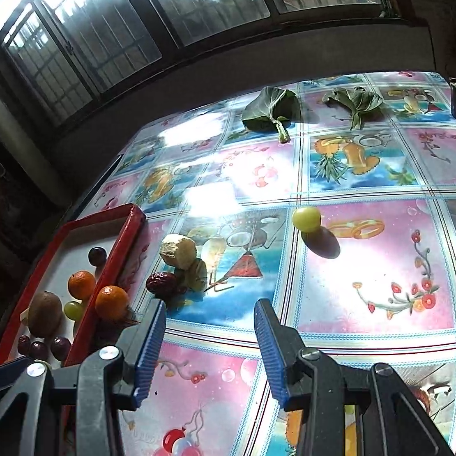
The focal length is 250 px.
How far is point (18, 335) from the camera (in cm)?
29.6
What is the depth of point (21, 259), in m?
1.358
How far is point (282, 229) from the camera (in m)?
0.224
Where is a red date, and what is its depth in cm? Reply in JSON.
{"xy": [162, 283], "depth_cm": 22.4}
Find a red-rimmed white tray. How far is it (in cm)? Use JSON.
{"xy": [133, 227], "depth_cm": 30.7}
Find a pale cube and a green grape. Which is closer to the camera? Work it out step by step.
Pale cube: pixel (178, 250), depth ≈ 22.9 cm
Green grape: pixel (307, 219), depth ≈ 19.7 cm
Comparison: 19.7 < 22.9
Closer: green grape
